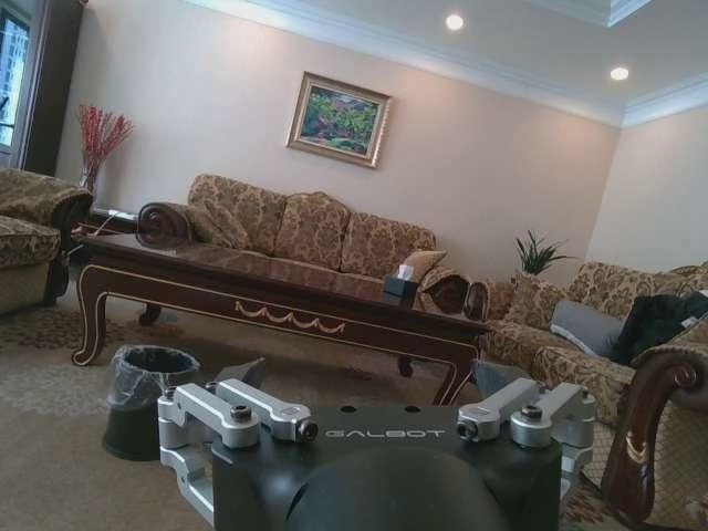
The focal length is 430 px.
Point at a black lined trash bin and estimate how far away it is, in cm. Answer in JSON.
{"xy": [145, 399], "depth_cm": 117.6}
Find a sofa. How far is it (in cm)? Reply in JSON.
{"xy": [300, 237], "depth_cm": 344.0}
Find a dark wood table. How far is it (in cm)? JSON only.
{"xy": [278, 300], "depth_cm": 174.6}
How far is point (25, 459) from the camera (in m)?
1.09
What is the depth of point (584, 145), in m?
3.96
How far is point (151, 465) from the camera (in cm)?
118.8
